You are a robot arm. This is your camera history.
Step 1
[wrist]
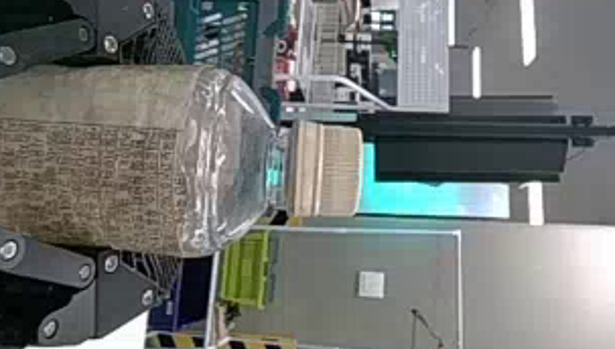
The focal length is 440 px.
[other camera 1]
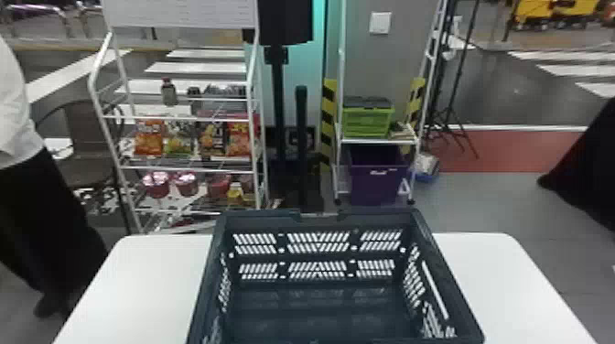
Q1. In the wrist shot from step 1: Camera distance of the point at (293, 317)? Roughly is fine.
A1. Approximately 7 feet.

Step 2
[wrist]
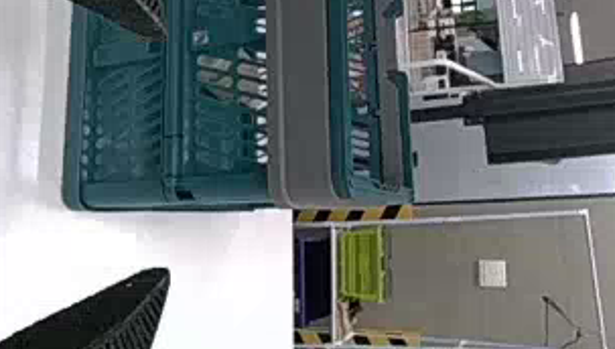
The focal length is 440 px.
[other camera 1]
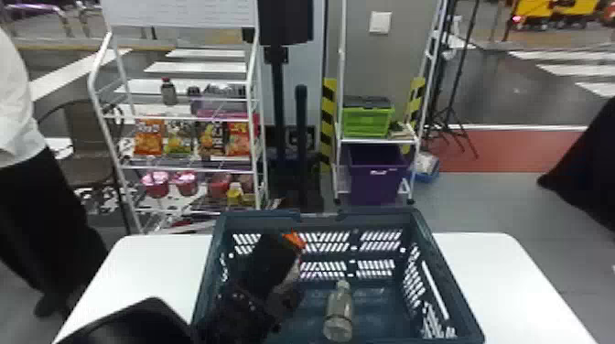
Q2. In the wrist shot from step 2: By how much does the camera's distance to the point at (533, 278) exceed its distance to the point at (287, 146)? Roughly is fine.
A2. Approximately 6 feet.

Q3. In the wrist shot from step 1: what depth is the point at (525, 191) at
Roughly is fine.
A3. Approximately 12 feet.

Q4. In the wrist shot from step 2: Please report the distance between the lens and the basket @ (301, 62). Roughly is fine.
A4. Approximately 1 foot.

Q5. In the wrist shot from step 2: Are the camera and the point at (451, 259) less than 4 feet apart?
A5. No.

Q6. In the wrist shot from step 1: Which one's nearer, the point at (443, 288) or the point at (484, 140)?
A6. The point at (484, 140).

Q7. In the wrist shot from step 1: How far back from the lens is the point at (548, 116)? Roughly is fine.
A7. Approximately 5 feet.

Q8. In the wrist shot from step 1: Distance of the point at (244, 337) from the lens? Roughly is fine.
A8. Approximately 7 feet.

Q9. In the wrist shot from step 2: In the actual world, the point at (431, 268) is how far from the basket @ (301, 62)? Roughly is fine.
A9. Approximately 7 feet.

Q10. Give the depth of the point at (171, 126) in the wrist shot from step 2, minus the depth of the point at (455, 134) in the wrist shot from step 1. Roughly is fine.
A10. -4 feet.

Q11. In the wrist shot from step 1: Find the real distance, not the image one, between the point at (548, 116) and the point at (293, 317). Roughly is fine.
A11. Approximately 5 feet.

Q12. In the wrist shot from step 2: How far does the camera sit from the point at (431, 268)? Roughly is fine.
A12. Approximately 7 feet.

